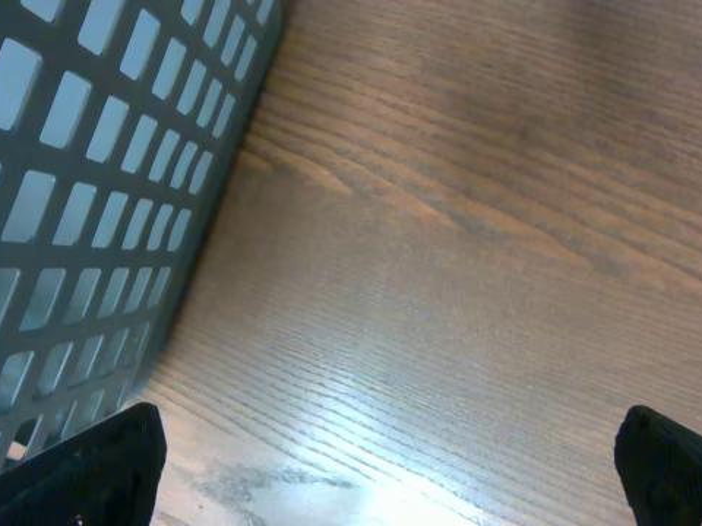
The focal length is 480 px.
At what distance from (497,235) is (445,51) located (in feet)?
0.42

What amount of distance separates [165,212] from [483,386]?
0.22 meters

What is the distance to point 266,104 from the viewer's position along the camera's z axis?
341 millimetres

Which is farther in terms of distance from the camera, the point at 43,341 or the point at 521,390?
the point at 521,390

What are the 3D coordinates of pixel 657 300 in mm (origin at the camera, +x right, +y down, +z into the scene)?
(190, 23, 279)

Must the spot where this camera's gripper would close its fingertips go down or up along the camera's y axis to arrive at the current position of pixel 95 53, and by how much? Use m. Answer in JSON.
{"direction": "up", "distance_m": 0.120}

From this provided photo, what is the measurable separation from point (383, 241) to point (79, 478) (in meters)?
0.25

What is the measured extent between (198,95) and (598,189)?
248 millimetres

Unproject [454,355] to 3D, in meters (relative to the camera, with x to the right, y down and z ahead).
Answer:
(0.068, 0.060, 0.305)

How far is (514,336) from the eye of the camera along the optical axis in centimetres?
29.7

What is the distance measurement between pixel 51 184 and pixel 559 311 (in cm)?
27.6

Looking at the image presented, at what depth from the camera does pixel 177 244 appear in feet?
1.04

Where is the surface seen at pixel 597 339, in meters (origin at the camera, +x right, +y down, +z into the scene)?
(0.155, 0.048, 0.286)

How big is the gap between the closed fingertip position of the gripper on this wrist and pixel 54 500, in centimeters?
5.5

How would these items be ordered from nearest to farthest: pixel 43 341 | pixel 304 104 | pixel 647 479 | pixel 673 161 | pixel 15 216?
pixel 647 479 → pixel 15 216 → pixel 43 341 → pixel 673 161 → pixel 304 104

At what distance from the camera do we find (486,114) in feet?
1.01

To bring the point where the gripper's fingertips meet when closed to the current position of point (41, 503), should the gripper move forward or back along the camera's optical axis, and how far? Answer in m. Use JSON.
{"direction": "back", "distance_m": 0.025}

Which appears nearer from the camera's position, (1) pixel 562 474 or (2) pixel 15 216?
(2) pixel 15 216

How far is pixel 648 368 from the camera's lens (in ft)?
0.91

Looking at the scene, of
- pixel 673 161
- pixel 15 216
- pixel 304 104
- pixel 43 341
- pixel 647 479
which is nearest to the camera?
pixel 647 479

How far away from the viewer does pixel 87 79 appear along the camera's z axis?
0.19 metres

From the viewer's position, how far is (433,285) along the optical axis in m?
0.31

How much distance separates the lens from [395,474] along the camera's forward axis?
1.015 ft

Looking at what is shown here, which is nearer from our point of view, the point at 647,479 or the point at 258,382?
the point at 647,479

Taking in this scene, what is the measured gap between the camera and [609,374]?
0.930ft

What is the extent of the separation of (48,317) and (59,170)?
70mm

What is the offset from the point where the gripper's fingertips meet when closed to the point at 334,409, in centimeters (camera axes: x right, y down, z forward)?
(-1.7, 6.5, 22.6)
